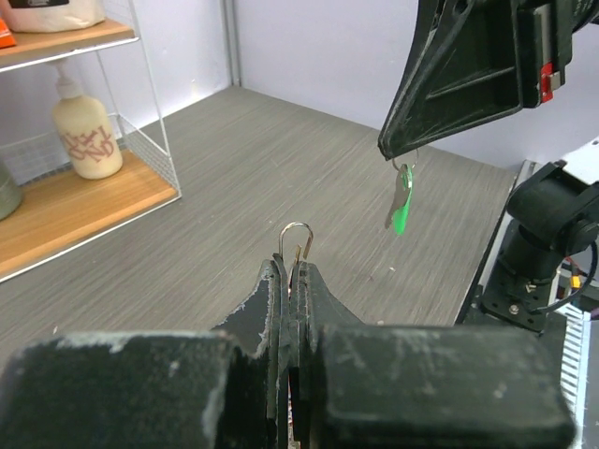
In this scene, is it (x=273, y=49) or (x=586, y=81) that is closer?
(x=586, y=81)

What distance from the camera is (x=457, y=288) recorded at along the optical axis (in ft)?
1.551

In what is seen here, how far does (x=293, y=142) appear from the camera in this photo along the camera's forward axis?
2.427ft

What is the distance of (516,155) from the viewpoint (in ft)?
2.256

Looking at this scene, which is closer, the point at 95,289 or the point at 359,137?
the point at 95,289

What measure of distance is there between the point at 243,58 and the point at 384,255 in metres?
0.678

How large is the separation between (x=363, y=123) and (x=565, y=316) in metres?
0.551

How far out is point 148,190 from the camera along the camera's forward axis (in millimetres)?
593

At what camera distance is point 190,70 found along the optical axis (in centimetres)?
85.4

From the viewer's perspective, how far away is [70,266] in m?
0.488

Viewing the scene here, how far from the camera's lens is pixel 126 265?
1.611ft

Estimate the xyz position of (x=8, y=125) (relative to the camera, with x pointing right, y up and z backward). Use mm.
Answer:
(-463, 160, -577)

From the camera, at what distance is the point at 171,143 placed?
727 millimetres

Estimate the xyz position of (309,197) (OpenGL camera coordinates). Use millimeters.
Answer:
(15, 47, -606)

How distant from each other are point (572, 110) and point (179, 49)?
0.774 m

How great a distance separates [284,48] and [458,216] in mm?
557

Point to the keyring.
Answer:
(297, 224)

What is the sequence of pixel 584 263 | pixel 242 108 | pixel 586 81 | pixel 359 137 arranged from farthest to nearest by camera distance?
1. pixel 242 108
2. pixel 359 137
3. pixel 586 81
4. pixel 584 263

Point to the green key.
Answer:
[401,215]
